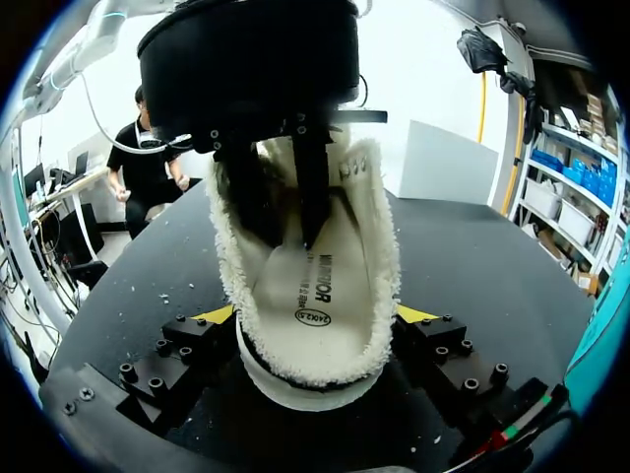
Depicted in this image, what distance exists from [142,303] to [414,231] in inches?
11.44

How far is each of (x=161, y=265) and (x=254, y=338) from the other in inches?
5.63

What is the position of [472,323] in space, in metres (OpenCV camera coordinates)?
(0.119, 0.068, 0.113)

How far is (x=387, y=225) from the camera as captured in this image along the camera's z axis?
9.5 cm

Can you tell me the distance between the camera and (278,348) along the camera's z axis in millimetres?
71

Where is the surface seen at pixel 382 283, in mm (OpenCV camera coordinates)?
(29, 21, 84)

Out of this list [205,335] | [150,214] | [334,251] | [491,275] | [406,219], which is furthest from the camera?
[150,214]

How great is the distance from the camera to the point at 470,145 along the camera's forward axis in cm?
30.3

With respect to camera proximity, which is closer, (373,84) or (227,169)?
(227,169)

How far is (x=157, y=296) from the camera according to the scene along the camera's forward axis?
0.121 m

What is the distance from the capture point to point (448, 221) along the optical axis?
27.6 cm

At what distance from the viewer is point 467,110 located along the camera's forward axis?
0.975 metres

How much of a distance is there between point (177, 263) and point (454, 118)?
1658 millimetres

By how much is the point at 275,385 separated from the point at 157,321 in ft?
0.327

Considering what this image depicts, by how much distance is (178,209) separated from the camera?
10.19 inches

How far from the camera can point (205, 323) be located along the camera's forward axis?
0.246 ft

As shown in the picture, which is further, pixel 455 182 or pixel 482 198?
pixel 482 198

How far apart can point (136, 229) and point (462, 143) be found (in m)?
1.428

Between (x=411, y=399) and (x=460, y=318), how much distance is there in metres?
0.078

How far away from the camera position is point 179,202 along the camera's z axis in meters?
0.282

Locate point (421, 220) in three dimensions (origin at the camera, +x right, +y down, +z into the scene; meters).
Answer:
(0.153, -0.019, 0.269)

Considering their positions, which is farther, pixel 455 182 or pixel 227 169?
pixel 455 182

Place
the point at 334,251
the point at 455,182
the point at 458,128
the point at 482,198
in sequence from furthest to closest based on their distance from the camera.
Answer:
the point at 458,128
the point at 482,198
the point at 455,182
the point at 334,251
